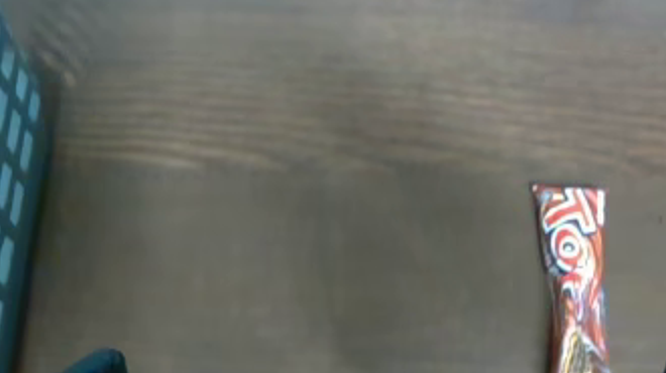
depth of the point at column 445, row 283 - 418 mm
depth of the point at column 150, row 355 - 411 mm
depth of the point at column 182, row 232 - 446 mm
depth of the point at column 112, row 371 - 96 mm
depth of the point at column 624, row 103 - 470 mm
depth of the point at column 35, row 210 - 454 mm
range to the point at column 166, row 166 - 469 mm
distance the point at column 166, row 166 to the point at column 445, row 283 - 209 mm
